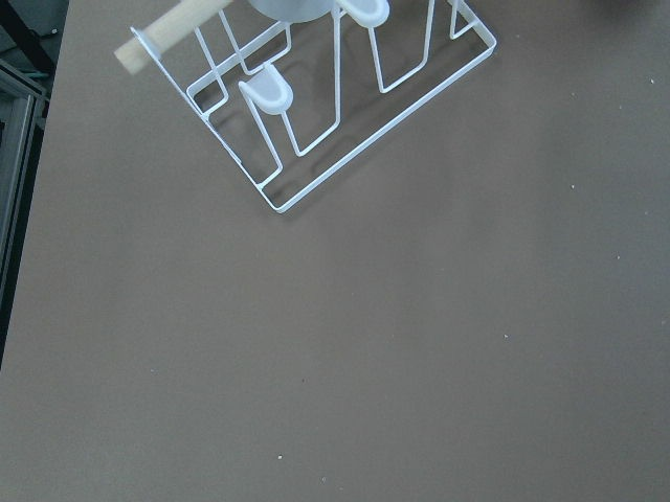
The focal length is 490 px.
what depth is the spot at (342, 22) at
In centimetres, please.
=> 41.1 centimetres
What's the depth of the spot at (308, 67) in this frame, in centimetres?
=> 40.9 centimetres
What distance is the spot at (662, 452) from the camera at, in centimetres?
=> 36.5 centimetres
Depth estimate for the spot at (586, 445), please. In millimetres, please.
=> 368 millimetres
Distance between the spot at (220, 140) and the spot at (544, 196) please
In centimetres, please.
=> 26.7 centimetres
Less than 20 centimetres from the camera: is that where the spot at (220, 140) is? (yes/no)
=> no
